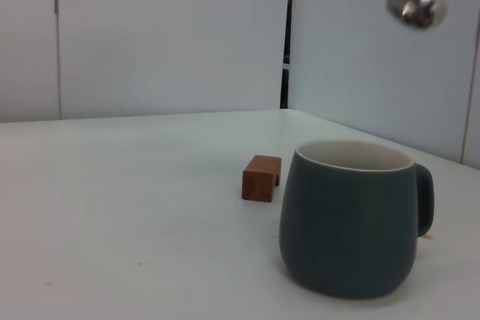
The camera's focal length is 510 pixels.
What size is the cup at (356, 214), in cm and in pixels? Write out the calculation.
Actual size ≈ 11.2 cm
Opposite edges: (343, 298), (369, 142)
Size in pixels = √((369 − 343)² + (298 − 142)²) = 158 px
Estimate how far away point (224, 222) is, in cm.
44.4
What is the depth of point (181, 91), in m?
0.91
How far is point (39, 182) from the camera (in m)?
0.52
